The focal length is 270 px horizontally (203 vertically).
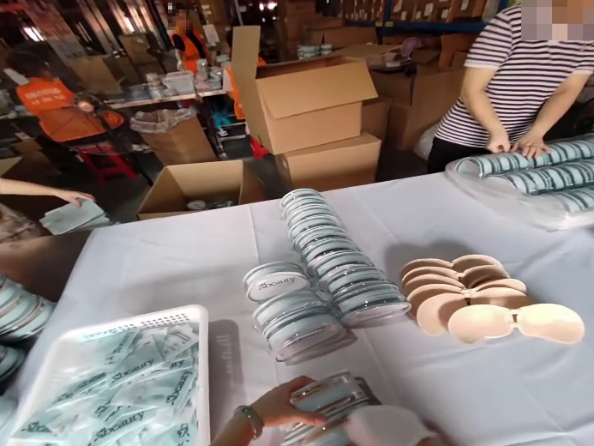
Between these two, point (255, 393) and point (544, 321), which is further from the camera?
point (544, 321)

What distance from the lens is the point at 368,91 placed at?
167.0cm

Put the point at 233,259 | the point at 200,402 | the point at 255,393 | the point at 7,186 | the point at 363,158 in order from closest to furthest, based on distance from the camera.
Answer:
the point at 200,402 < the point at 255,393 < the point at 233,259 < the point at 7,186 < the point at 363,158

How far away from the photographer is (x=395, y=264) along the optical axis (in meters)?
0.772

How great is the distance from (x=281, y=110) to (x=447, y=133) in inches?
34.46

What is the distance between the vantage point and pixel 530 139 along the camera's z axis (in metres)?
1.026

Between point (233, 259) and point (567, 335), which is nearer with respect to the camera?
point (567, 335)

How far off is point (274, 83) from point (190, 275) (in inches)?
56.22

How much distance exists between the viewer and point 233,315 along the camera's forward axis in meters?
0.689

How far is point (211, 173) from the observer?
77.86 inches

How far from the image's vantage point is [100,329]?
0.591 metres

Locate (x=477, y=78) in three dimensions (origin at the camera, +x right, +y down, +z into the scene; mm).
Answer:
(637, -669, 1036)

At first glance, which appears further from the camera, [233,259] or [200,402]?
[233,259]

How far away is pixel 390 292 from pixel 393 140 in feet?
8.916

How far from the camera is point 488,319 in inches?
21.77

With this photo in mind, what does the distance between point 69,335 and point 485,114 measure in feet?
5.094

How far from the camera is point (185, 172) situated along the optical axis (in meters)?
1.981

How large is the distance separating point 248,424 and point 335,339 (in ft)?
0.914

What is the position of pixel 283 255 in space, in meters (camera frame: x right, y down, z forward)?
(-0.042, 0.136, 0.836)

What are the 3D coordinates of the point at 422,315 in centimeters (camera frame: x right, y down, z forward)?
(28.2, 27.5, 57.2)

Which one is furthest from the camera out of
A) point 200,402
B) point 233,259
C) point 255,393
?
point 233,259

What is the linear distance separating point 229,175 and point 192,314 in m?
1.503

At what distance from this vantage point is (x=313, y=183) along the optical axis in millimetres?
2178
